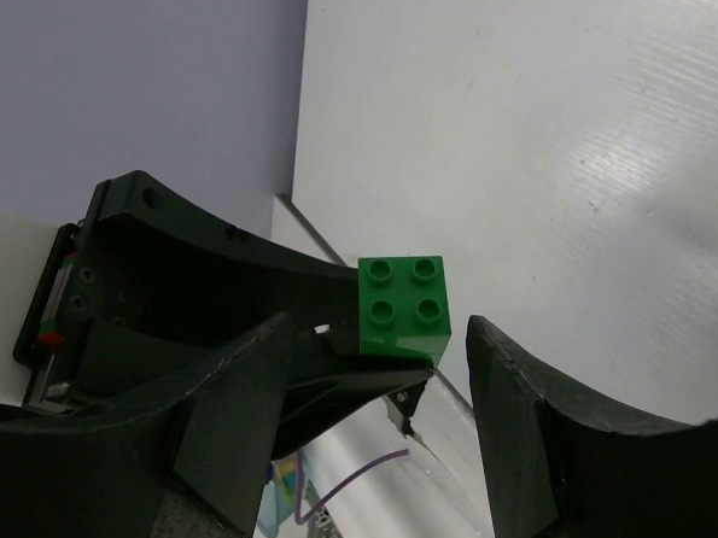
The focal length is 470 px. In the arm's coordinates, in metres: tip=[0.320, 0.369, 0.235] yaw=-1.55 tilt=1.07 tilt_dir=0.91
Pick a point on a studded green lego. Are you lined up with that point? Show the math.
Studded green lego: pixel (403, 293)
Spot straight below the gripper: (697, 235)
Offset right in the image ≈ -0.017 m
Offset up in the image ≈ 0.000 m
Image right, in the arm's axes = (cos(yaw), sin(yaw)) = (cos(-1.55), sin(-1.55)) = (0.021, -1.000)
Image up, in the arm's axes = (-sin(yaw), cos(yaw)) = (1.000, 0.021)
Move = offset right × image right + offset up × image up = -0.017 × (0.021, -1.000) + 0.000 × (1.000, 0.021) = (0.000, 0.017) m
New position = tip + move = (0.320, 0.369) + (0.000, 0.017) = (0.320, 0.386) m
Length of the move = √(0.000² + 0.017²) = 0.017 m
Lined up (within 0.02 m)? 0.017 < 0.02, so yes
